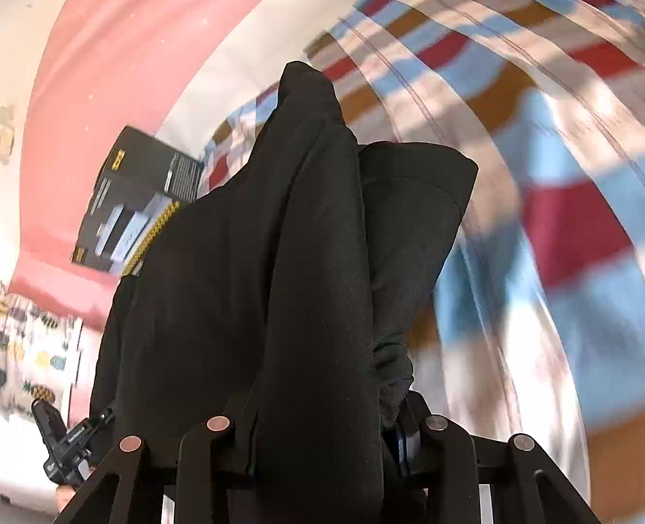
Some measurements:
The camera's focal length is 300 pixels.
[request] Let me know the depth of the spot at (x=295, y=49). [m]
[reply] Estimated at 0.542 m.
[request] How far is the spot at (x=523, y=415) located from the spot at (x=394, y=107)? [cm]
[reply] Looks like 31.8 cm.
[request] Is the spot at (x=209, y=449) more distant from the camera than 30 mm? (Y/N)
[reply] Y
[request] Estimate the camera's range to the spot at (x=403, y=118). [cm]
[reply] The camera is 28.5 cm from the spot at (x=403, y=118).
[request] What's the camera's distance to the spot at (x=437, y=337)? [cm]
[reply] It's 17.3 cm away.
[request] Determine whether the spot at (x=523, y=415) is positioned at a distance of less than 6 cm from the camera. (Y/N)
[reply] N
